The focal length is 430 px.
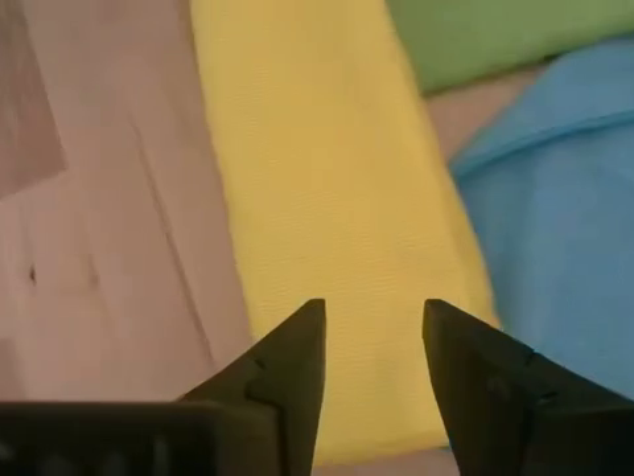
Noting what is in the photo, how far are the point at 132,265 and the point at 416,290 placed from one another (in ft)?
0.47

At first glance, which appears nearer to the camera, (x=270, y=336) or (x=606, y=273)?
(x=270, y=336)

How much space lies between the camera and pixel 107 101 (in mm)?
245

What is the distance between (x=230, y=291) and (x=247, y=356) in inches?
5.54

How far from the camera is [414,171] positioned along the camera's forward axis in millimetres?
186

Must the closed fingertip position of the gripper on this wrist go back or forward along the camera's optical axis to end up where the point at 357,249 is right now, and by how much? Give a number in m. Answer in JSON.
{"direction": "forward", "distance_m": 0.072}

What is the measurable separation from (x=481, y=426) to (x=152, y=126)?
8.77 inches

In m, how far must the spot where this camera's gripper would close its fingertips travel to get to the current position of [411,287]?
0.07

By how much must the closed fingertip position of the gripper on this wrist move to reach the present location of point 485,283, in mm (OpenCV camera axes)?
(54, 0, 65)

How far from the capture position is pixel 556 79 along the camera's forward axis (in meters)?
0.20

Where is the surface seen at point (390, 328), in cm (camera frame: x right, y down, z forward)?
(2.9, 3.6, 17.1)

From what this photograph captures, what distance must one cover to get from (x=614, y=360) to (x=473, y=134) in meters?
0.12

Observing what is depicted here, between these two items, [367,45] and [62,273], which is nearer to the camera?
[367,45]

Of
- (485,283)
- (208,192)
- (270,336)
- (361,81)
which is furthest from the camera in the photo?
(208,192)

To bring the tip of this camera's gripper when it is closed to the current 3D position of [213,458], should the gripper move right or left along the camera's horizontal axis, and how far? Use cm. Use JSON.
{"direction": "left", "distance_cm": 2.4}

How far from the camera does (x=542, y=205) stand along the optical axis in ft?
0.64

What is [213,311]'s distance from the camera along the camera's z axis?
210mm

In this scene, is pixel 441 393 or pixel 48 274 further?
pixel 48 274

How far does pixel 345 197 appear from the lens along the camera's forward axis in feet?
0.61

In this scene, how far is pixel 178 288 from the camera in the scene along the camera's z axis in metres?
0.21

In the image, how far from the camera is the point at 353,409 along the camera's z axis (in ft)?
0.55

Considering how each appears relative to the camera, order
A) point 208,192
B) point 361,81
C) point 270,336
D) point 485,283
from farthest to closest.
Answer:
1. point 208,192
2. point 361,81
3. point 485,283
4. point 270,336

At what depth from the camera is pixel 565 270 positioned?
0.19 metres

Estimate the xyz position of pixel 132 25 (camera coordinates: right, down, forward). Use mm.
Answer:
(-107, -124, 254)

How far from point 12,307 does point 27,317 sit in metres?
0.01

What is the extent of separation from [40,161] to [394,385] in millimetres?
221

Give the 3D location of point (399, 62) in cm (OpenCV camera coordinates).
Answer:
(3.9, -8.3, 20.3)
